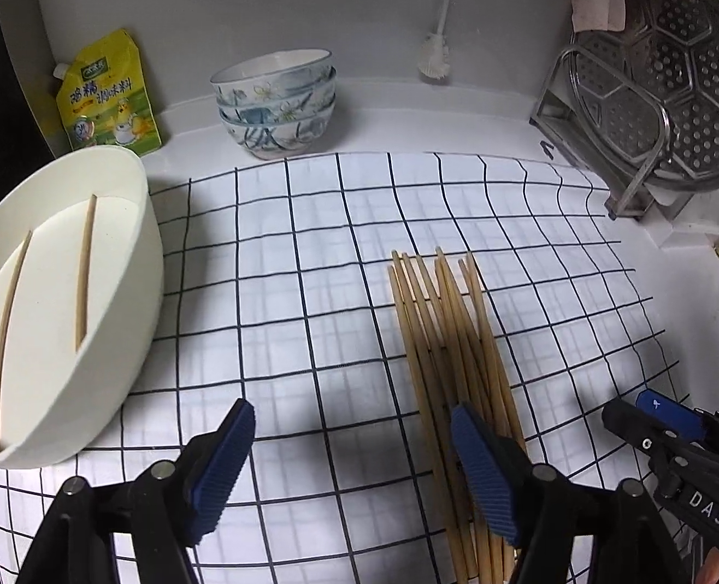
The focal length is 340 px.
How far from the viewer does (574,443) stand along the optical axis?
188 mm

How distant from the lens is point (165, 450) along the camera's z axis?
169mm

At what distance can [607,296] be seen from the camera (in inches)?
10.25

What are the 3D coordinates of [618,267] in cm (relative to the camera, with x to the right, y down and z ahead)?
(27.9, -3.3, 28.2)

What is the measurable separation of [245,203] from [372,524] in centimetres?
26.3

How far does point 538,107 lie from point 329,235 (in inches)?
16.40

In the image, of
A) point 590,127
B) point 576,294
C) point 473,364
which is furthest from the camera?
point 590,127

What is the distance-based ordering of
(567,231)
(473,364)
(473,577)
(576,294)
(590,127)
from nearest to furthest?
(473,577), (473,364), (576,294), (567,231), (590,127)

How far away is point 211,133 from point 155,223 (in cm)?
21.7

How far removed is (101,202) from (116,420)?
21.3 centimetres

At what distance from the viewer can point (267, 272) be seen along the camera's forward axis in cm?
24.5

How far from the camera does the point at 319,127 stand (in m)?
0.293

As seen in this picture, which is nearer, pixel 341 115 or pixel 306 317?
pixel 306 317

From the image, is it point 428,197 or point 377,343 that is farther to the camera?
point 428,197

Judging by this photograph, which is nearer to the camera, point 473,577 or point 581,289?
point 473,577

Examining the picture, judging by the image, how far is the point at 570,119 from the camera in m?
0.425

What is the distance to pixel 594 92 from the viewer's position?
1.004 feet

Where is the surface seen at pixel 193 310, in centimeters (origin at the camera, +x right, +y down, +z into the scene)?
(-12.1, 1.2, 22.4)

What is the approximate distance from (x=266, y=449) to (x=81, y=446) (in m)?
0.128

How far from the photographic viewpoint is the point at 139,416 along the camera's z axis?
0.178m

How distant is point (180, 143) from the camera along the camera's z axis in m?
0.346

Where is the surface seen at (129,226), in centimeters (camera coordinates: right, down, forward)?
(-19.6, -6.0, 23.5)

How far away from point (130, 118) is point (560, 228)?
502mm
